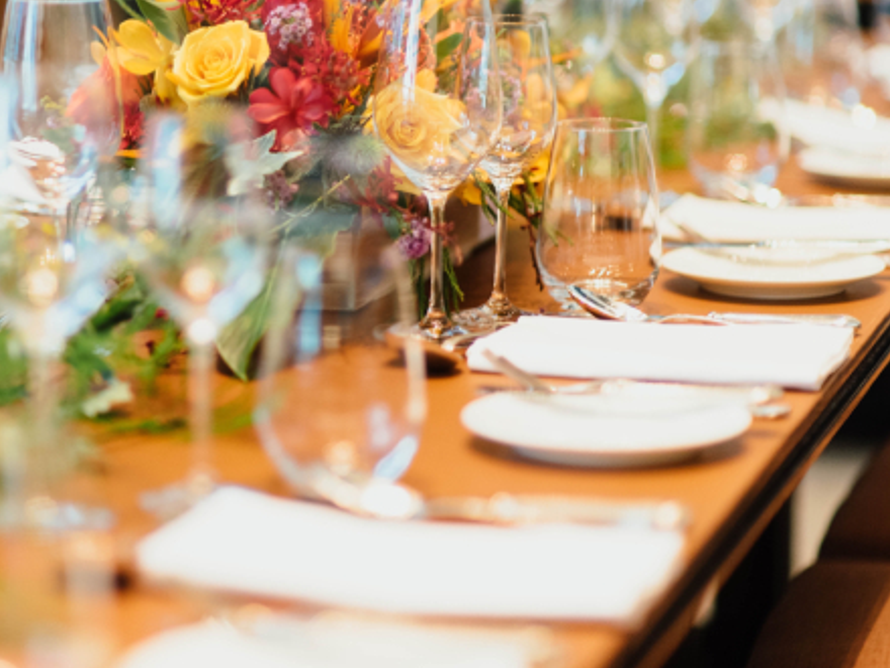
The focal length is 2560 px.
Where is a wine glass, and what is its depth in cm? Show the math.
Location: (201, 254)
Edge pixels: (185, 509), (201, 108)
Span in pixels = √((201 - 185)² + (509 - 108)²) = 401 px
Actual span ≈ 21.2 cm
Depth = focal length · actual span / span in pixels = 2560 · 21.2 / 401 = 135.3 cm
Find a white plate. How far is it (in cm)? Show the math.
Location: (607, 426)
Edge pixels: (464, 424), (749, 428)
Span in pixels = √((749 - 464)² + (428 - 424)²) = 285 px
Actual span ≈ 15.8 cm
Depth = focal length · actual span / span in pixels = 2560 · 15.8 / 285 = 141.9 cm
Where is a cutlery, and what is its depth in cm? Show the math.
Location: (506, 509)
Edge pixels: (324, 492), (688, 517)
Span in pixels = √((688 - 324)² + (517 - 492)²) = 365 px
Actual span ≈ 18.5 cm
Depth = focal length · actual span / span in pixels = 2560 · 18.5 / 365 = 129.8 cm
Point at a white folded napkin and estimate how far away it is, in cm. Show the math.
Location: (409, 561)
Edge pixels: (138, 545), (668, 577)
Span in pixels = √((668 - 138)² + (577 - 545)²) = 531 px
Actual span ≈ 25.7 cm
Depth = focal length · actual span / span in pixels = 2560 · 25.7 / 531 = 123.9 cm
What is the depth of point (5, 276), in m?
1.341
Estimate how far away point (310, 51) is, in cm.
164.3
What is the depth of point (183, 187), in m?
1.388
